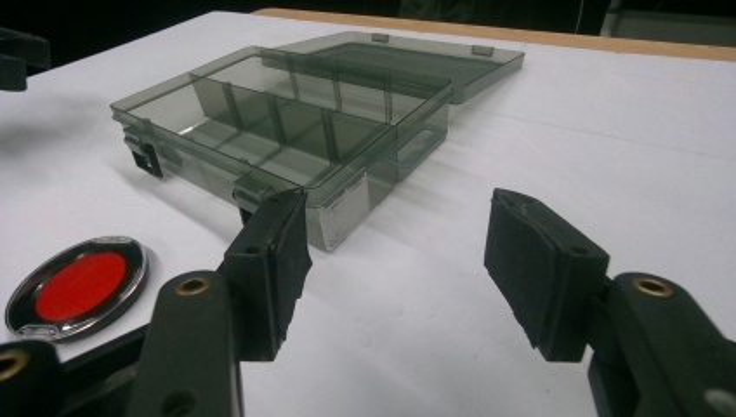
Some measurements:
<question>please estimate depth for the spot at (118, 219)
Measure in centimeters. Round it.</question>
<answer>approx. 23 cm</answer>
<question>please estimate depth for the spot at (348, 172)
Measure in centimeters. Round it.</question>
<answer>approx. 17 cm</answer>
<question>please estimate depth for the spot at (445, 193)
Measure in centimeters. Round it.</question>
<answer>approx. 22 cm</answer>
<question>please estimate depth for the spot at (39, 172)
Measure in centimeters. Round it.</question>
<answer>approx. 28 cm</answer>
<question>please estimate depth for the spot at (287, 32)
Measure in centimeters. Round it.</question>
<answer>approx. 49 cm</answer>
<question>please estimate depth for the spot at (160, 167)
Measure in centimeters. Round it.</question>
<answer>approx. 25 cm</answer>
